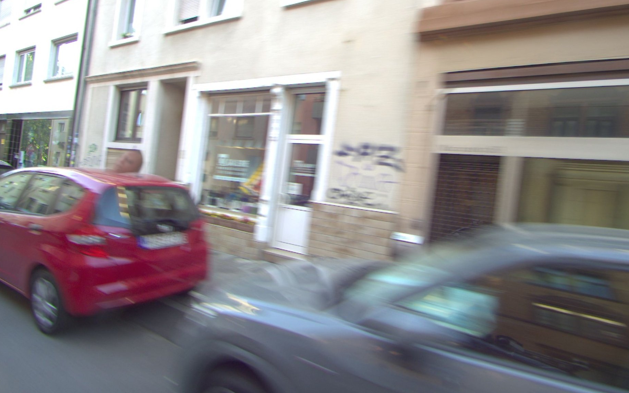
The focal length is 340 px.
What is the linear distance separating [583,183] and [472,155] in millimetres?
1367

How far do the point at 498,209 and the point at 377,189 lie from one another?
1.88 metres

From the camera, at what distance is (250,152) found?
9.75m

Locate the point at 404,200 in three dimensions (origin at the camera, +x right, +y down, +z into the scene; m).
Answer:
(1.38, 0.07, 5.18)

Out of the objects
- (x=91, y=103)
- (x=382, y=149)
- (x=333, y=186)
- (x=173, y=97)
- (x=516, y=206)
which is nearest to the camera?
(x=516, y=206)

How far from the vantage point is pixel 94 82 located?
10245 mm

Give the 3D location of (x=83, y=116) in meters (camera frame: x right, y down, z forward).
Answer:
(-7.18, -2.40, 10.49)

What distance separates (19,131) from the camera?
45.2 feet

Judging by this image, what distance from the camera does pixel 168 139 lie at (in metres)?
8.99

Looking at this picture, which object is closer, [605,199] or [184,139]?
[605,199]

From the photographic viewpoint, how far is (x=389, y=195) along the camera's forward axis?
5299mm

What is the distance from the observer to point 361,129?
560 centimetres

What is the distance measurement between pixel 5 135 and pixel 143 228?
15461mm

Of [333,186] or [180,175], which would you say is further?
[180,175]

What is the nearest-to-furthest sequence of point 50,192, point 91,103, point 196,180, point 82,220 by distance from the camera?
point 82,220 → point 50,192 → point 196,180 → point 91,103

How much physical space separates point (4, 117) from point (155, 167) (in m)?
10.4

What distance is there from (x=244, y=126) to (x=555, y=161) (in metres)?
7.28

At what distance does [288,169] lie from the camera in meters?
6.78

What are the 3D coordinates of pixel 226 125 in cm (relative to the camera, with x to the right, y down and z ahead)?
(-232, -178, 889)

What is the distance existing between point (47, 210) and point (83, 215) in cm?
120

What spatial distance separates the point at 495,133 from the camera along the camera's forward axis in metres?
4.63

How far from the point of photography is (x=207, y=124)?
25.8 feet

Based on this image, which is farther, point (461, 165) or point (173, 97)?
point (173, 97)
